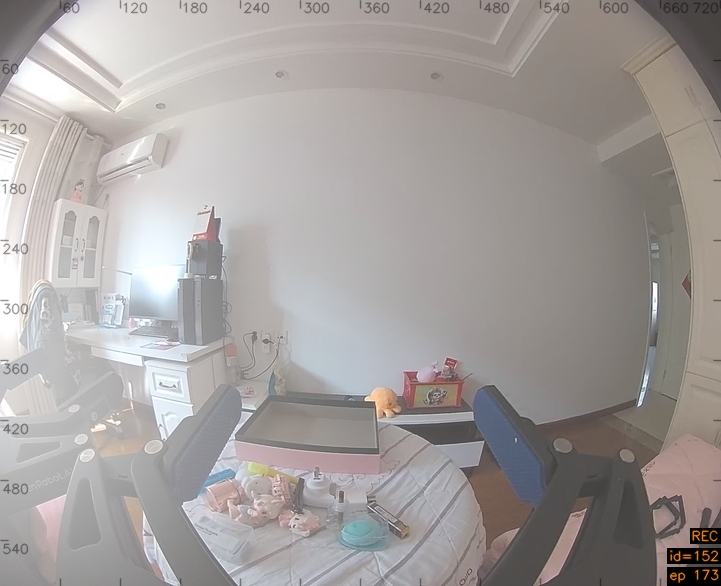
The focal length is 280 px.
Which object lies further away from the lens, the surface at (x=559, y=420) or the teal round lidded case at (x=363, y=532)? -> The farther one is the surface at (x=559, y=420).
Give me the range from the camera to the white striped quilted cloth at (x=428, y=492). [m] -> 0.4 metres from the camera.
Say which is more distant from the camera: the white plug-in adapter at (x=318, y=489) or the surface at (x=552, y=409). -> The surface at (x=552, y=409) is deeper.
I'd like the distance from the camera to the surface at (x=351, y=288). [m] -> 1.7 metres or so.
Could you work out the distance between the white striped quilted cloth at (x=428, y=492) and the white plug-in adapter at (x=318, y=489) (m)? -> Roughly 0.2 metres in a straight line.
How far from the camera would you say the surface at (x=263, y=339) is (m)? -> Estimated at 1.7 metres.
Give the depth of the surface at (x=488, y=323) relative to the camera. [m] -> About 1.7 metres from the camera.
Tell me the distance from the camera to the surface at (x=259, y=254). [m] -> 1.7 metres or so.
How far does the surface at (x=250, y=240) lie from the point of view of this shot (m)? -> Looks like 1.7 metres.
